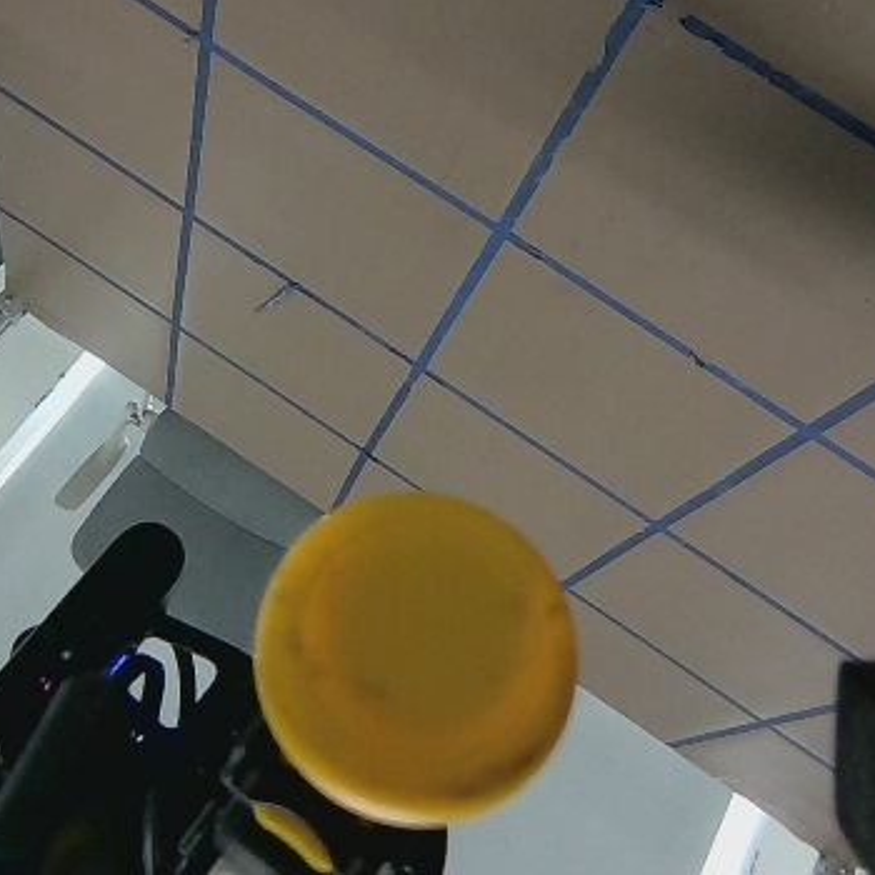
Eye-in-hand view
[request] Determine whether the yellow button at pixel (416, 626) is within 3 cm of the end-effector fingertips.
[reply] no
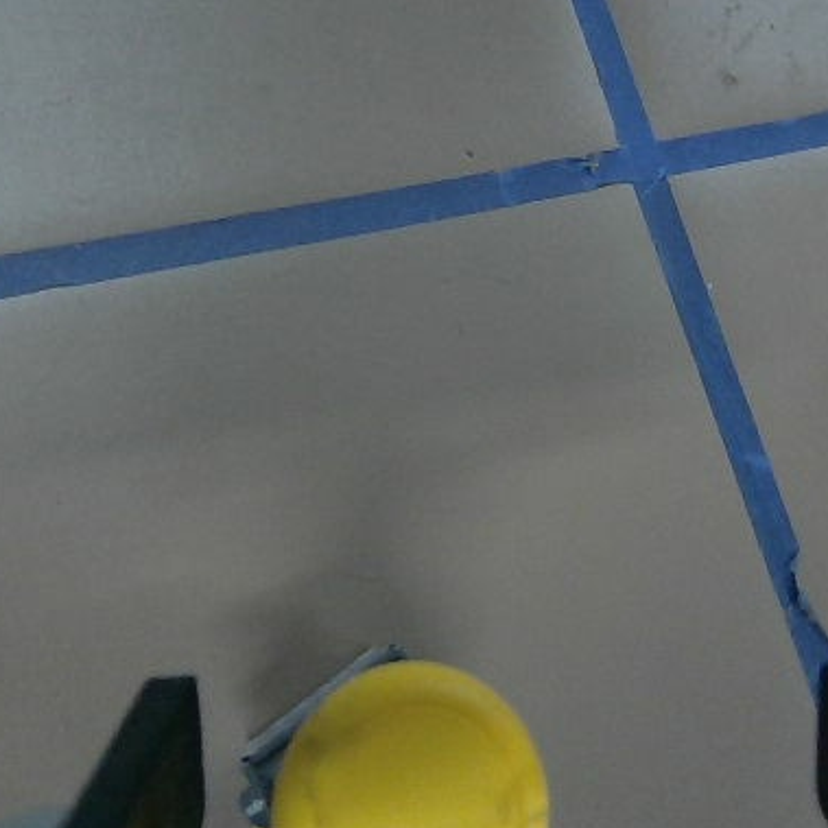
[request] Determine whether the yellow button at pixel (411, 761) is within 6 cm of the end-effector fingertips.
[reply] yes
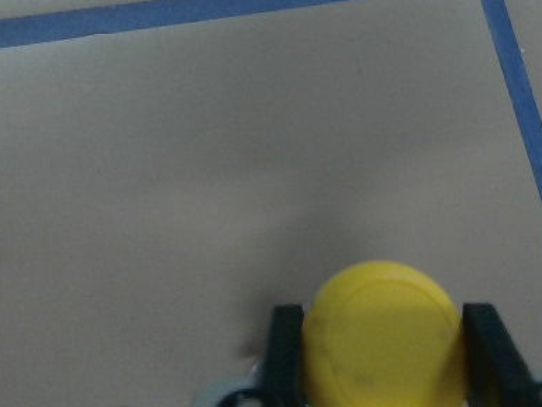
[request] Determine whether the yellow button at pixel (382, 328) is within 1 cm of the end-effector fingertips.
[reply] no
